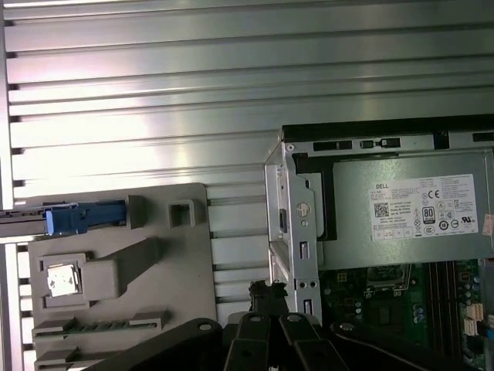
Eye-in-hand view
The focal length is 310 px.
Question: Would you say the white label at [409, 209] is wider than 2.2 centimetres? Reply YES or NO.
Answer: YES.

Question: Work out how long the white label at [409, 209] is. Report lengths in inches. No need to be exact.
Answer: 3 inches.

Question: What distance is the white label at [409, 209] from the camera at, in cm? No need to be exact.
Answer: 22 centimetres.

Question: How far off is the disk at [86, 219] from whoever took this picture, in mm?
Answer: 247 millimetres.

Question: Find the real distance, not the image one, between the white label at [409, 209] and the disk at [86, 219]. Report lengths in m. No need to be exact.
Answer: 0.25 metres.

